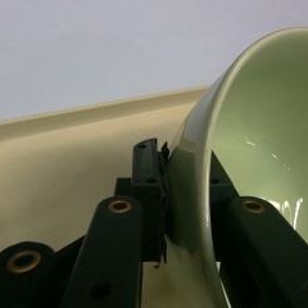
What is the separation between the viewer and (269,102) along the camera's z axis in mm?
163

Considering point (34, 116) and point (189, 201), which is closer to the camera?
point (189, 201)

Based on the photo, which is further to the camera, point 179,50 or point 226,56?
point 226,56

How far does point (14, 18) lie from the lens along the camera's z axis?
0.23 m

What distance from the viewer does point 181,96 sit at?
0.780 feet

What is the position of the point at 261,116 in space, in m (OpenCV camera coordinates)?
(0.064, -0.023, 0.170)

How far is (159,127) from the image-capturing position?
22.1 cm

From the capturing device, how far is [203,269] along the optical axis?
69mm

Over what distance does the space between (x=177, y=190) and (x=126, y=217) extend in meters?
0.02

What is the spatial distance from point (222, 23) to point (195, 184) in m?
0.33

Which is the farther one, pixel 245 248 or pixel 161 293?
pixel 161 293

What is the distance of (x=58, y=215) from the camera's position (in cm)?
16.0

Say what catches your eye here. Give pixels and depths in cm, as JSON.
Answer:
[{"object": "tray", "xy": [64, 159], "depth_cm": 17.8}, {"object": "bowl", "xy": [307, 148], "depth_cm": 17.5}]

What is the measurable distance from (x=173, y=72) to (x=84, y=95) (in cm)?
9.5

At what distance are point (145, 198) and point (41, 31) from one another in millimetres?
213

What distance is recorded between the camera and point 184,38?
302 millimetres

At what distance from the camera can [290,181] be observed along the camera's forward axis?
184 mm

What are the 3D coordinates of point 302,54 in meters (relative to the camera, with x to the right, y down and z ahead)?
(0.064, -0.043, 0.122)
